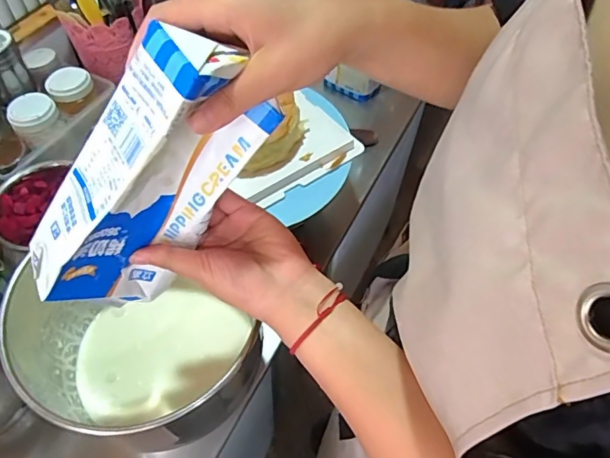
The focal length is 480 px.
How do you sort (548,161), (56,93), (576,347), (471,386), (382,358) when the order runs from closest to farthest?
1. (576,347)
2. (548,161)
3. (471,386)
4. (382,358)
5. (56,93)

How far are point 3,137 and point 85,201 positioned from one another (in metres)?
0.511

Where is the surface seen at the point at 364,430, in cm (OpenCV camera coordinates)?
(3.8, 13.1, 31.8)

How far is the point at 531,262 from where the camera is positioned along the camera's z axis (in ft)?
0.649

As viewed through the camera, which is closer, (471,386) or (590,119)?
(590,119)

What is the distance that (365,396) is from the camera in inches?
12.83

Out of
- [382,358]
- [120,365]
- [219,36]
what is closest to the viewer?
[219,36]

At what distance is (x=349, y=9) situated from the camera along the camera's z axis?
0.970ft

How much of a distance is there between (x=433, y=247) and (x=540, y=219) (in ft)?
0.274

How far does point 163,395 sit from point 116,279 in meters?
0.212

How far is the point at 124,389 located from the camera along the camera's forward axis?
1.700ft

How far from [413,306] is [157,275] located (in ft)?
0.690

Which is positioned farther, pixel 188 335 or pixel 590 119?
pixel 188 335

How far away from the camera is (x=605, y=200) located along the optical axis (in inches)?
6.69

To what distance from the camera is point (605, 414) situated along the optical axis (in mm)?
166

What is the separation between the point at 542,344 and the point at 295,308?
19.2cm

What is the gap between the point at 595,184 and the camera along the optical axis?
0.175 metres

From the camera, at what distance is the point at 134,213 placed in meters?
0.332

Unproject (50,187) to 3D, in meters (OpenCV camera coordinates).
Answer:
(-0.384, -0.062, 0.700)

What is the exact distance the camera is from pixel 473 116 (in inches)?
10.70

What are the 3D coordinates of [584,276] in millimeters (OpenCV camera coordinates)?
(96, 16, 174)

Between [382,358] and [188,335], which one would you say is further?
[188,335]

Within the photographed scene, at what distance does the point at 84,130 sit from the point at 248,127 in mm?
551
